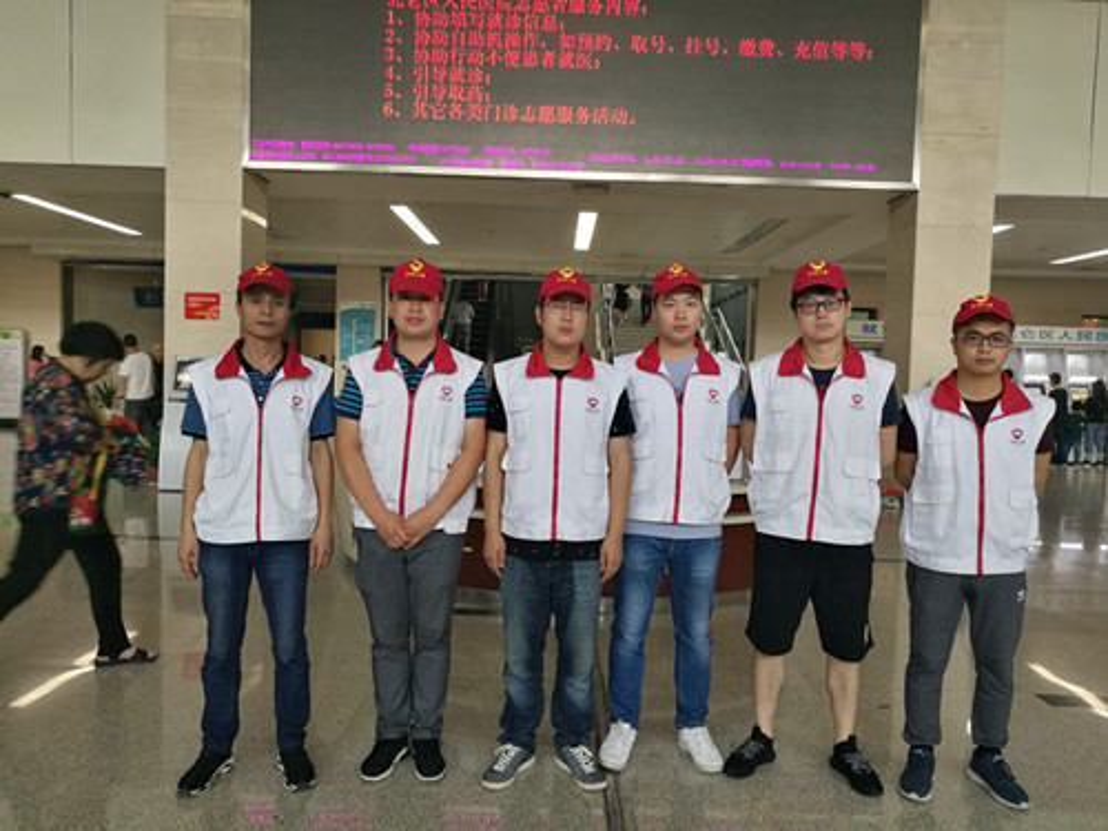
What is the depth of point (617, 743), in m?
3.138
